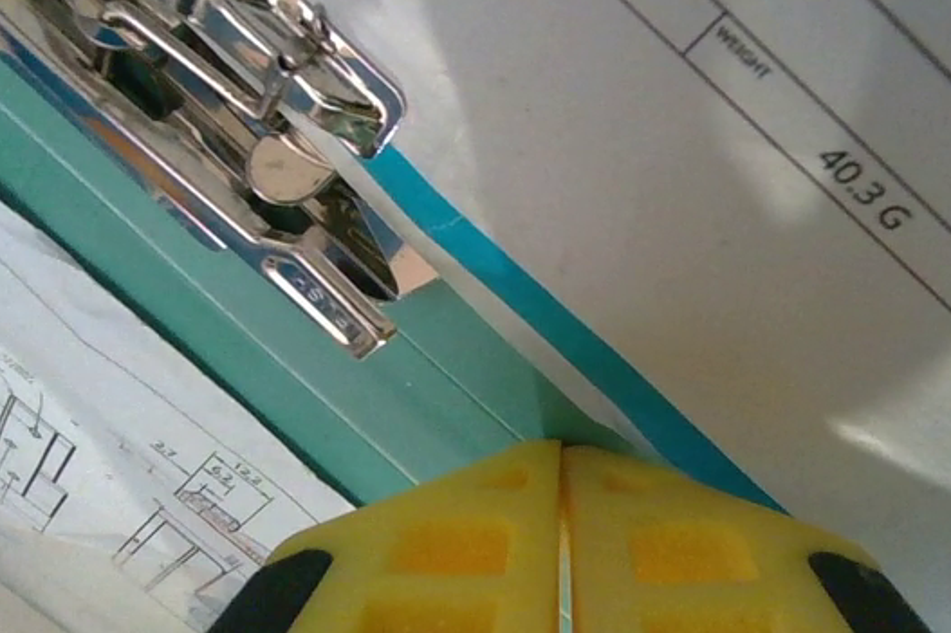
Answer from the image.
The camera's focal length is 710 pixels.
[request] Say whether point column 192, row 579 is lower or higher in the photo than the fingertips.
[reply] Point column 192, row 579 is lower in the photo.
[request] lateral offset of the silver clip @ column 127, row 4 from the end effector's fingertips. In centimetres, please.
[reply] Something like 4.6 centimetres left.
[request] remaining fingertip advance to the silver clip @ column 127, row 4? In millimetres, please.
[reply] 6 millimetres more.
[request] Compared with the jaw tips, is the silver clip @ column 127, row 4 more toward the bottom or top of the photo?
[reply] The silver clip @ column 127, row 4 is nearer the top of the photo than the jaw tips.
